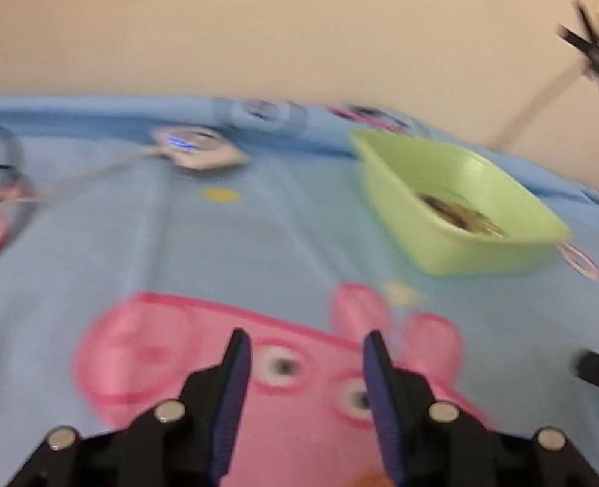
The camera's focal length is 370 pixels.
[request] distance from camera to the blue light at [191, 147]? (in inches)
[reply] 12.5 inches
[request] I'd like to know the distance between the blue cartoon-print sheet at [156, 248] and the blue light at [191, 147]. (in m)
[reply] 0.129 meters
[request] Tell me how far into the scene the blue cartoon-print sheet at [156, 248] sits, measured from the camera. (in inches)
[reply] 8.9 inches
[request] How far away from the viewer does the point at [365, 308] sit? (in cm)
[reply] 22.5 centimeters
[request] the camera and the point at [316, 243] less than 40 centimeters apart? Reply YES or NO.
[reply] YES
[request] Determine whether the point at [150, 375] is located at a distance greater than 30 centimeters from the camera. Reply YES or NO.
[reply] NO
